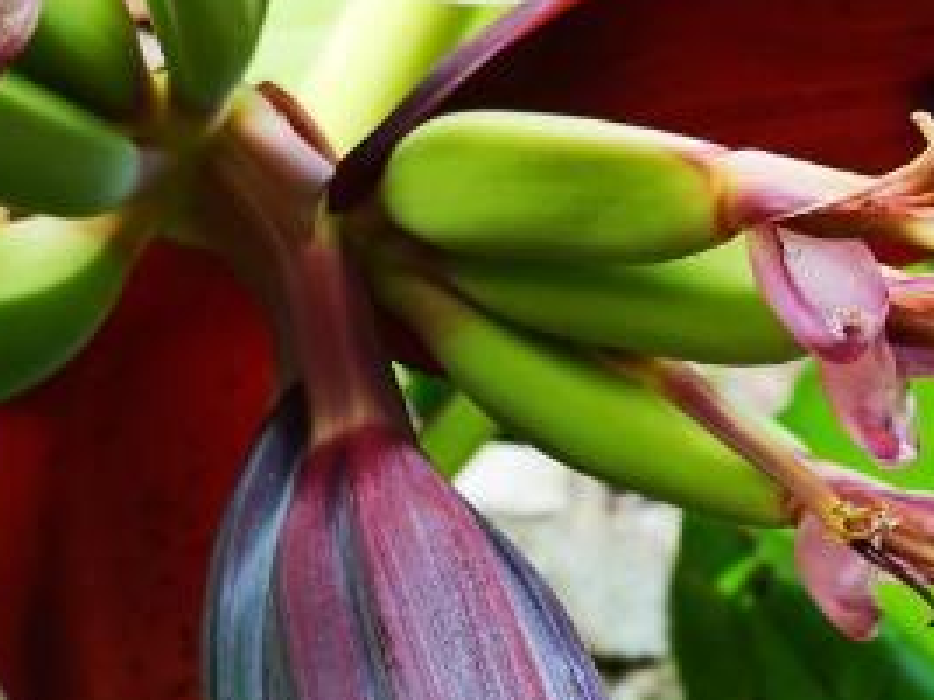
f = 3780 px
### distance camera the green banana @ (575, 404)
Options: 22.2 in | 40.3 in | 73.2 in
22.2 in

